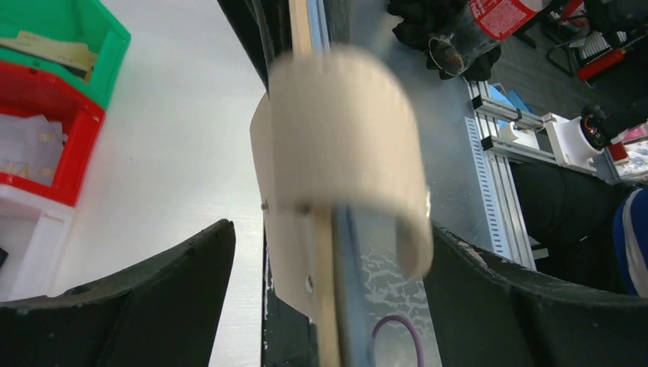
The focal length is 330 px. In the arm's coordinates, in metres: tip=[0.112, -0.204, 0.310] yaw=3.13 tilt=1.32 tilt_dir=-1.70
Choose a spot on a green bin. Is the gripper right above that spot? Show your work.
Green bin: at (72, 21)
Spot straight below the gripper: (224, 290)
Gap right in the image ≈ -0.221 m
Gap up in the image ≈ 0.297 m
Image right, in the arm's axes = (cos(yaw), sin(yaw)) = (cos(3.13), sin(3.13)) = (-1.000, 0.012)
Image up, in the arm's axes = (-sin(yaw), cos(yaw)) = (-0.012, -1.000)
Move = gap right · image right + gap up · image up = -0.221 · (-1.000, 0.012) + 0.297 · (-0.012, -1.000) = (0.217, -0.300) m
Goal = tip + move = (0.112, -0.204) + (0.217, -0.300) = (0.329, -0.504) m
Distance to move = √(0.217² + (-0.300)²) = 0.370 m
Lined up (within 0.02 m)? 0.370 ≥ 0.02, so no
